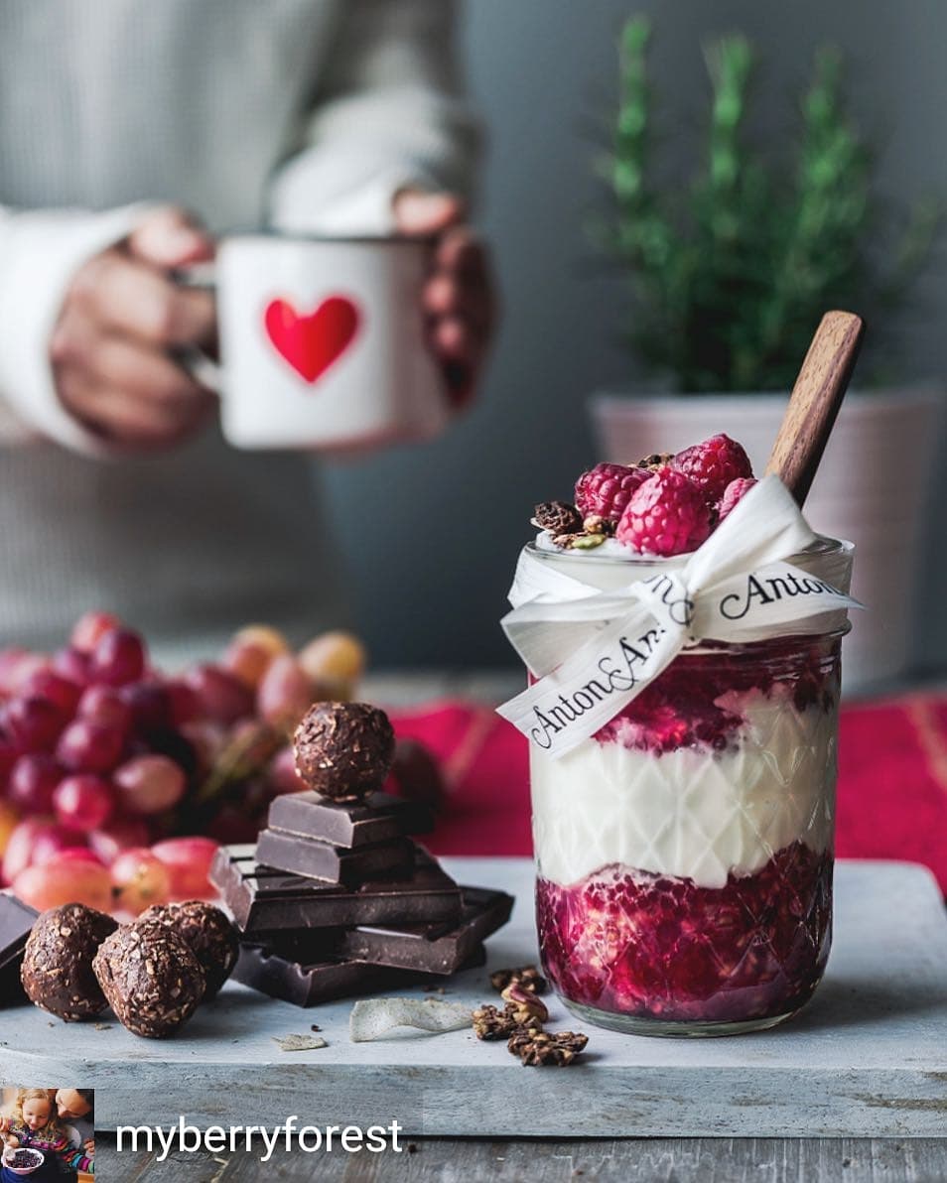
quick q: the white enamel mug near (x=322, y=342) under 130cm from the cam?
Yes.

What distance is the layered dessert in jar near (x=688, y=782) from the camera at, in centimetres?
It's 55.6cm away.

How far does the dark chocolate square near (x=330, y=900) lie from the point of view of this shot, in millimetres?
Close to 591mm.

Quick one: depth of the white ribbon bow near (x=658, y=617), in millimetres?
Around 542mm.

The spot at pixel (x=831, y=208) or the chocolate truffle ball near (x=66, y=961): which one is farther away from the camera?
That would be the spot at pixel (x=831, y=208).

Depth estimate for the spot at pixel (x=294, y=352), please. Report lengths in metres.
Depth: 0.790m.

